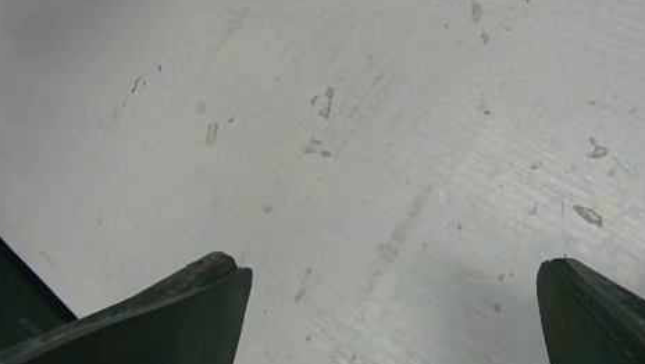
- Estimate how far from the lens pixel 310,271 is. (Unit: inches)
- 9.7 in
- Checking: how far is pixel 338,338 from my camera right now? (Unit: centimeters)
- 23.3 cm
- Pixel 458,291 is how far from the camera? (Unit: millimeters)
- 215 mm
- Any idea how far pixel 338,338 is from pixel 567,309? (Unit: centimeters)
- 12.7 cm
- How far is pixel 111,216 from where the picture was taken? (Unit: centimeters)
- 31.0 cm
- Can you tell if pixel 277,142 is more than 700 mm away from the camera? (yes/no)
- No
